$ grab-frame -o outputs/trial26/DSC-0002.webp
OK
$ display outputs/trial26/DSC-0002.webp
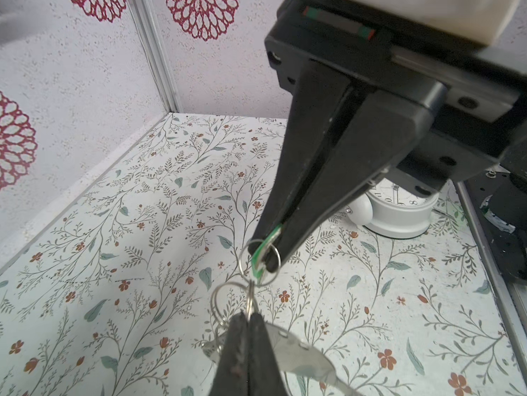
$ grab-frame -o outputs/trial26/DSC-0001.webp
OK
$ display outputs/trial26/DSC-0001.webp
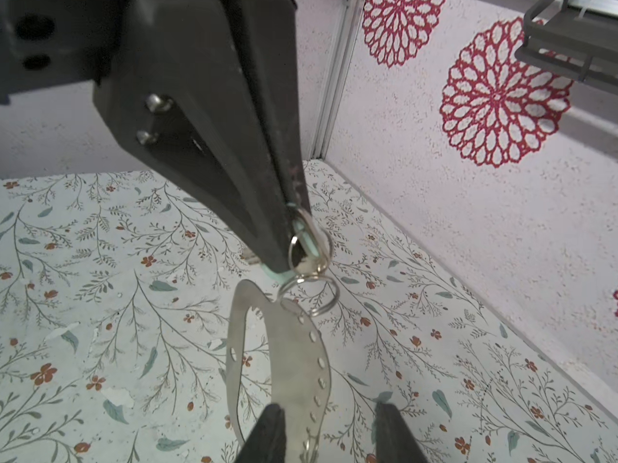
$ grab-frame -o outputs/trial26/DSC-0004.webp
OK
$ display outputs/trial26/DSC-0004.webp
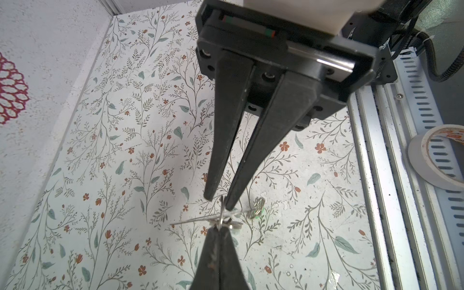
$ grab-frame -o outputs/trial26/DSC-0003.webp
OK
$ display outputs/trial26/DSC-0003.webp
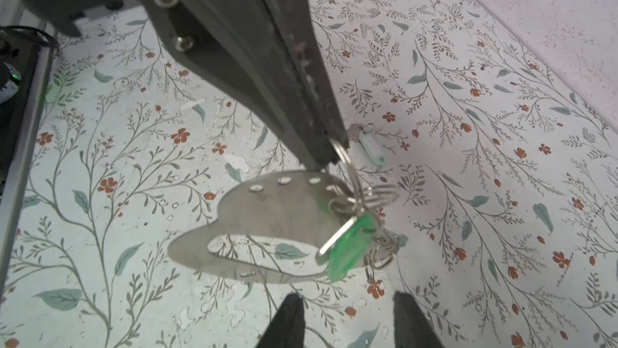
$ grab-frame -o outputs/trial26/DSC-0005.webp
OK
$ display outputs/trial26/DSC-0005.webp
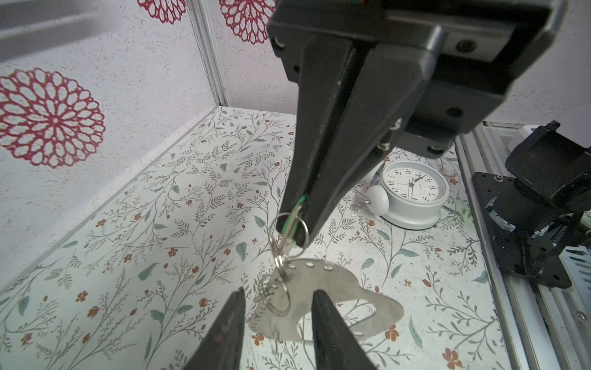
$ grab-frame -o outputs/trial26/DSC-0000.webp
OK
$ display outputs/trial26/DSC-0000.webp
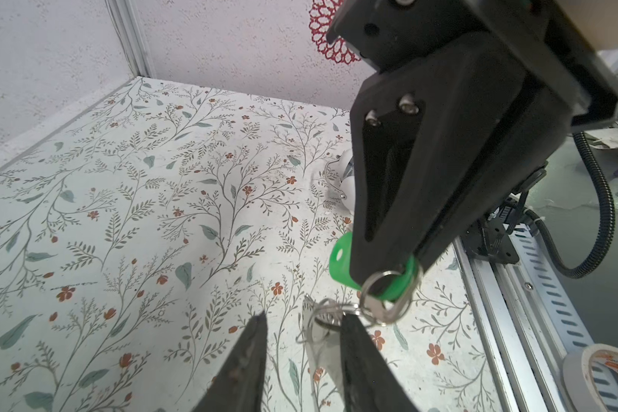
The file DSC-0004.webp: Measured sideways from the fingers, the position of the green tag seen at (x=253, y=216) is 66 mm to the right.
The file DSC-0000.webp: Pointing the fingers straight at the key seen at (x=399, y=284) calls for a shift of 32 mm to the right and 22 mm up.
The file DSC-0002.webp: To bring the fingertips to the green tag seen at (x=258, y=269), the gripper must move 7 mm to the right, 11 mm up and 19 mm forward.
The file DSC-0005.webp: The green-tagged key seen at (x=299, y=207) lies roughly 43 mm from the fingertips.
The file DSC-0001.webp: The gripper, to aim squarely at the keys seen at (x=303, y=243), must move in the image up.
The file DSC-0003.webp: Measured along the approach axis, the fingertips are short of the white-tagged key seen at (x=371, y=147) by 243 mm.
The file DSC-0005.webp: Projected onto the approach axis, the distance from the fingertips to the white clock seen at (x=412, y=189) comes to 245 mm.
